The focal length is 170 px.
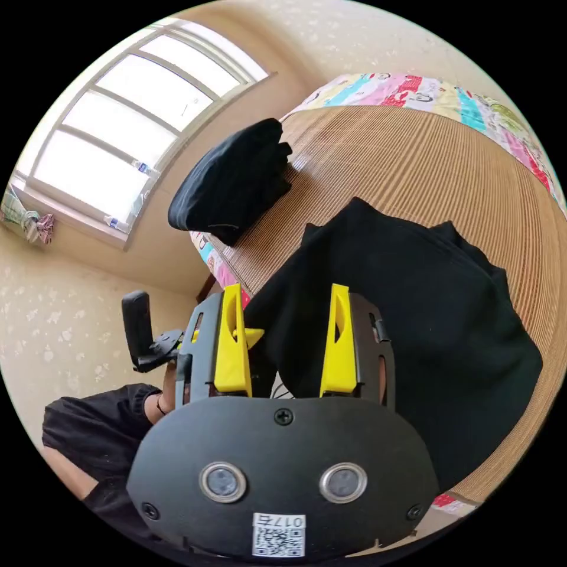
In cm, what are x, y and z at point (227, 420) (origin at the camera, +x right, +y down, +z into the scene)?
(-1.9, 4.2, 4.3)

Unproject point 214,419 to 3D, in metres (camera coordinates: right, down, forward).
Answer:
(-0.023, 0.043, 0.043)

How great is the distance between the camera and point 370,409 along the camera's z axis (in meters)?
0.04

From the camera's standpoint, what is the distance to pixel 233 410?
0.149 ft

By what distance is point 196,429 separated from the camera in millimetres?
39

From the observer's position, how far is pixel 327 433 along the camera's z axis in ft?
0.13

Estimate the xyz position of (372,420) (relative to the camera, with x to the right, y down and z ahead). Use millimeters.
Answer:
(30, 44, 41)

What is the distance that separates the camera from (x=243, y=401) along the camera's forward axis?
0.159ft

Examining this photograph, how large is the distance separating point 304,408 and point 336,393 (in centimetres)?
1.9

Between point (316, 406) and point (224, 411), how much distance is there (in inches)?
1.21

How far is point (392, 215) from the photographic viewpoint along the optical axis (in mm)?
201

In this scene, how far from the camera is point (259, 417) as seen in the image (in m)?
0.04

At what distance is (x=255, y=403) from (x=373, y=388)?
48mm

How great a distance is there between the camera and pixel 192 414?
0.139 ft

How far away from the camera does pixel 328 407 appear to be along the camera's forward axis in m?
0.05
